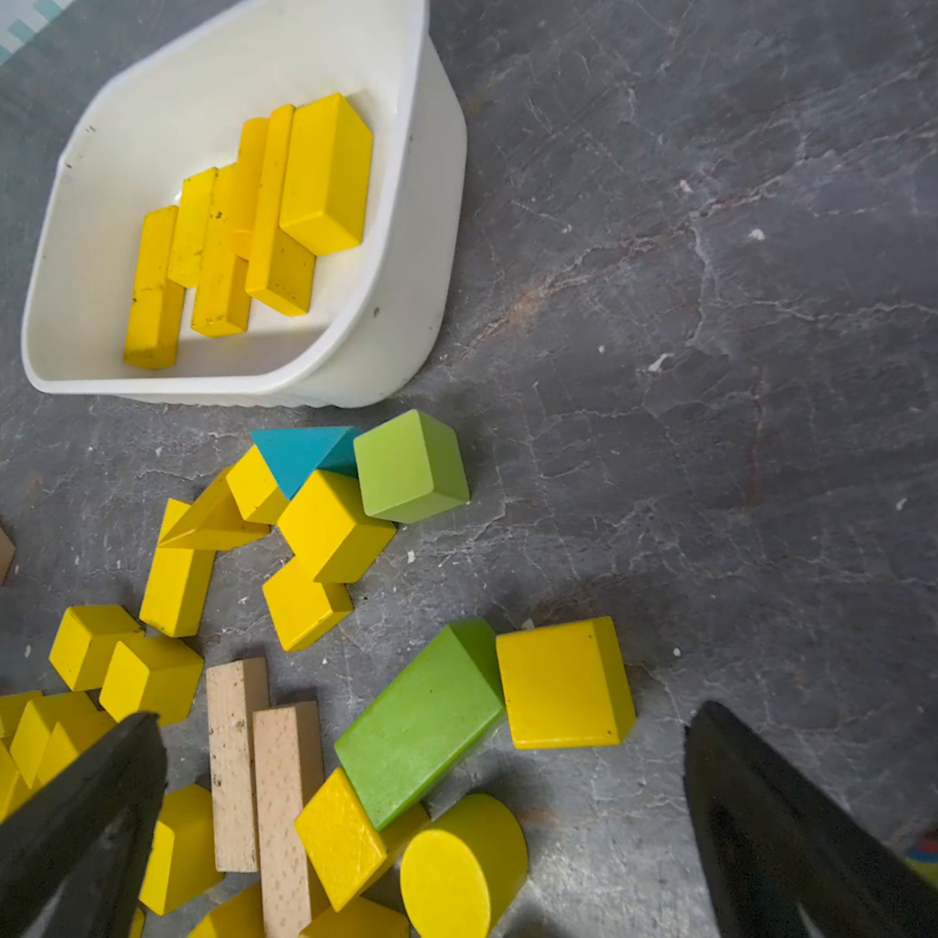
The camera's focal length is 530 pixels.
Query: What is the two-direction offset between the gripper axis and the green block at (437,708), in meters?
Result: right: 0.006 / down: 0.053
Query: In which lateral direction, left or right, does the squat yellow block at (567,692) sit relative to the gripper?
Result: right
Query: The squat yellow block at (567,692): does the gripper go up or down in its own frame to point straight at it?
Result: down
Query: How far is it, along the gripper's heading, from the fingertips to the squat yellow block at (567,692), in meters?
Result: 0.041
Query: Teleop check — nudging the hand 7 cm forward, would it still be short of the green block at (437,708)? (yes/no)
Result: No.
